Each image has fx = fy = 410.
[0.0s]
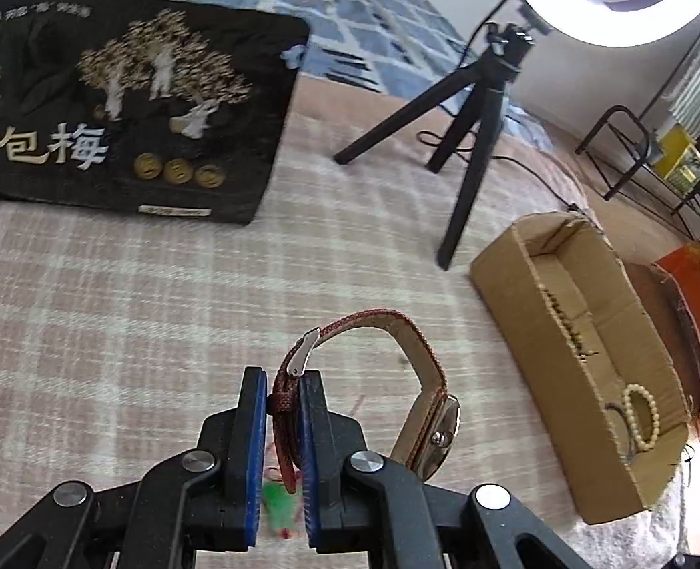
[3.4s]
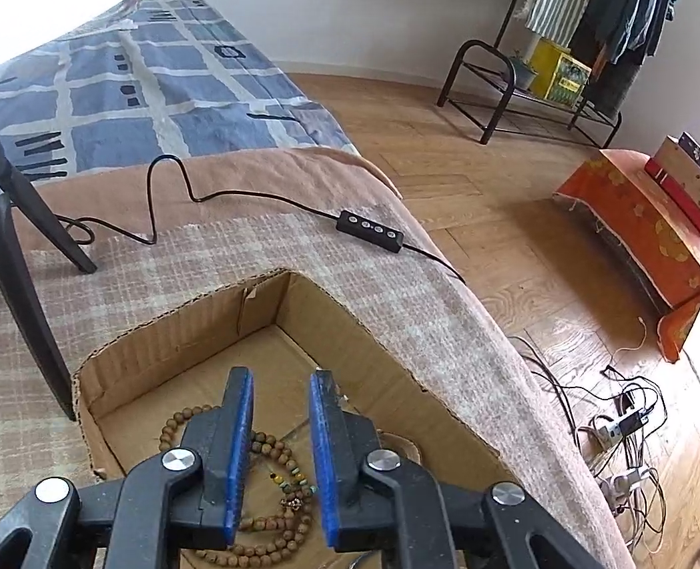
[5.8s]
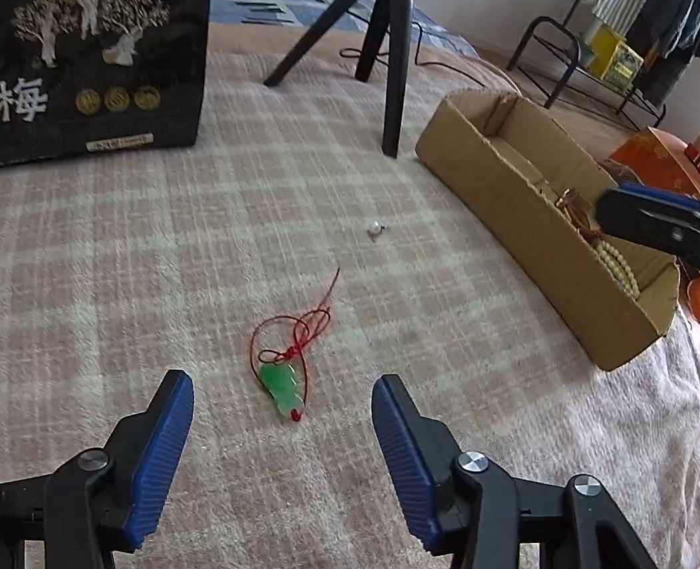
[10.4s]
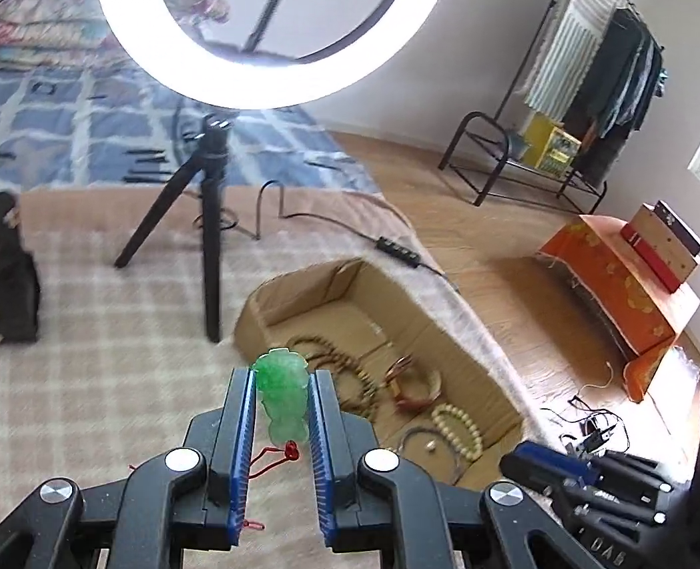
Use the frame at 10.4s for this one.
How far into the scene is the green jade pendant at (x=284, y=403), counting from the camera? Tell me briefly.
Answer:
Looks like 11 centimetres.
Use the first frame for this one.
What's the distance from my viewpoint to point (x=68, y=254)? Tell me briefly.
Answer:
Roughly 21 centimetres.
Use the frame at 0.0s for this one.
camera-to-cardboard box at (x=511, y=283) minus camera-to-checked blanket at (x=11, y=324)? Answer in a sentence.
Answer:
The cardboard box at (x=511, y=283) is 13 centimetres farther back.
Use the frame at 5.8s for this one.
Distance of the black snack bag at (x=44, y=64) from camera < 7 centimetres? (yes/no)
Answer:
No.
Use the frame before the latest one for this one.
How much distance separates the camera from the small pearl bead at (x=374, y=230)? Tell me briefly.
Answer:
28 centimetres, roughly.
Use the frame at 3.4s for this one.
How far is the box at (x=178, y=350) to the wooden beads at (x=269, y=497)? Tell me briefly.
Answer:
About 11 centimetres.
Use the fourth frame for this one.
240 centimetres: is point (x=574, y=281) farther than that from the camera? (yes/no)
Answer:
No.
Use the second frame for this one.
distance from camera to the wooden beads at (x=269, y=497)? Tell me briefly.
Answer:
Roughly 22 centimetres.
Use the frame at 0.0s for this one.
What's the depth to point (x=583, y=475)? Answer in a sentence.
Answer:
The camera is 26 centimetres from point (x=583, y=475).
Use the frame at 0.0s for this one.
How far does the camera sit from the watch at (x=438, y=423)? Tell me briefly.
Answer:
12 centimetres from the camera.
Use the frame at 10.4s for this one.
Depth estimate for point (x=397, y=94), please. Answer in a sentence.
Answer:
Point (x=397, y=94) sits about 188 centimetres away.
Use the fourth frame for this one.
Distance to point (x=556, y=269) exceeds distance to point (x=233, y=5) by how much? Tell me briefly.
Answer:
Estimated 44 centimetres.
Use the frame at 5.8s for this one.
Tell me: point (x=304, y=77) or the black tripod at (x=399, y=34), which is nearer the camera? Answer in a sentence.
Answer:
I'd say the black tripod at (x=399, y=34).
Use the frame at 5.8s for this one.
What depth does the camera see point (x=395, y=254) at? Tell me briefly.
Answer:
Looks like 27 centimetres.
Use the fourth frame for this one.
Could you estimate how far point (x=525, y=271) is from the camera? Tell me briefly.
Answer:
Somewhere near 160 centimetres.
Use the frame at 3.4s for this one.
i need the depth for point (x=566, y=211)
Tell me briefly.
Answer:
Roughly 148 centimetres from the viewpoint.
